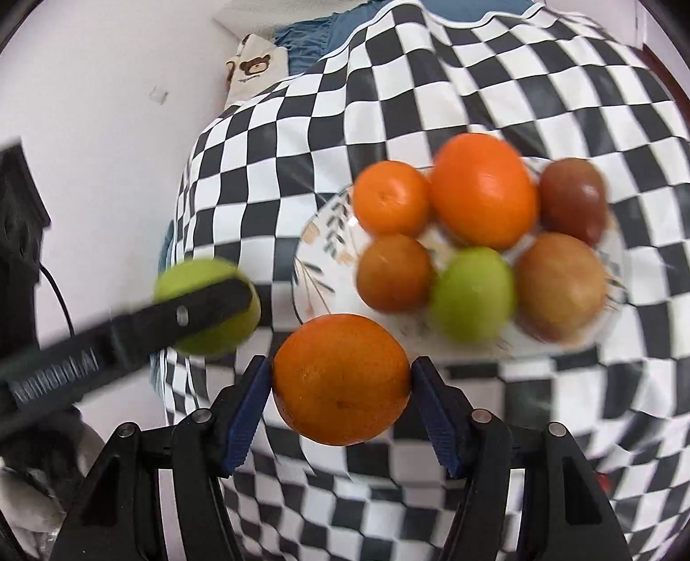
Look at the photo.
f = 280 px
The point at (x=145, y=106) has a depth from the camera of 761 millimeters.
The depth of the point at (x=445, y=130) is 197 millimeters.
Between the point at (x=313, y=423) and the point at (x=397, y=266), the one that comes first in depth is the point at (x=313, y=423).
